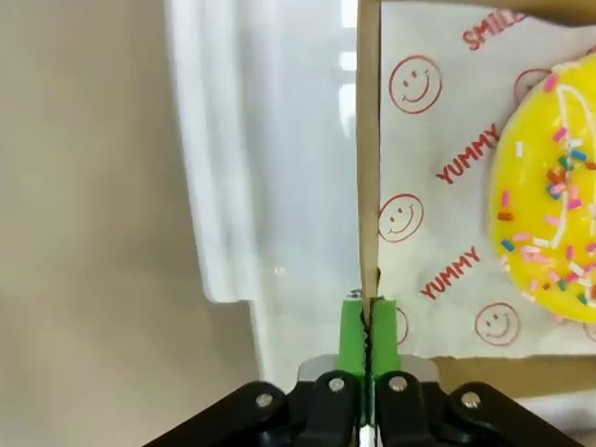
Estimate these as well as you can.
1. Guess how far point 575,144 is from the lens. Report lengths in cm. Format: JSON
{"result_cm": 11.2}
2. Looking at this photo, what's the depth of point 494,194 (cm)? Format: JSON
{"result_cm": 13.3}
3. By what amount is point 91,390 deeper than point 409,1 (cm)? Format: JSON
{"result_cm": 11.1}
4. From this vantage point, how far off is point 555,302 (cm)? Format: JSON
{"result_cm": 13.5}
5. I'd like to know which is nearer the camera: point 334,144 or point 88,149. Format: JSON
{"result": "point 334,144"}
